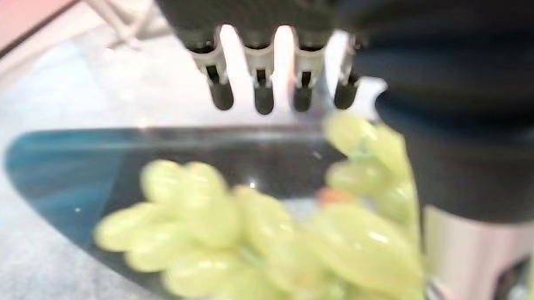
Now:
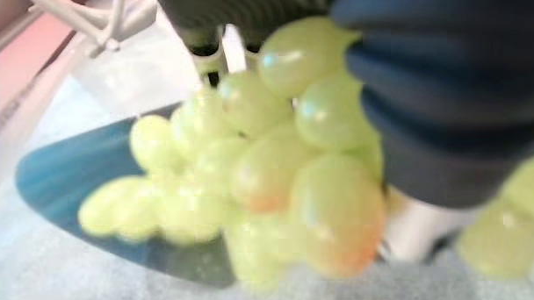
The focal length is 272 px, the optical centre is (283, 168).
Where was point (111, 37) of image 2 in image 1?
[134, 35]
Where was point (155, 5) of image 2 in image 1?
hidden
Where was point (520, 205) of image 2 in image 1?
out of view
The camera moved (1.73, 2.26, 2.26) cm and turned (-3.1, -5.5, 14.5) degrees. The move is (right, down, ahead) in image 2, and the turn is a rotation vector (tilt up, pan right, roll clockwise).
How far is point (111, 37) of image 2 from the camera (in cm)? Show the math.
Match in image 1: (134, 35)
Lens distortion: small
Corrected for the turn = (134, 35) rotated by (3.1, 5.5, -14.5) degrees = (134, 62)
Parallax in y = 62 − 37 = 25 px
Pixels from centre = 62 − 168 = -106 px
Depth = (focal length × move down − pixels from centre × move ahead) / parallax = (272 × 2.26 − (-106) × 2.26) / 25 = (614.72 − (-239.56)) / 25 = 854.28 / 25 = 34.2 cm
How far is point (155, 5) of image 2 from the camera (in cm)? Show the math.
Match in image 1: hidden, so can't triangulate
Depth by eye ≈ 36.6 cm
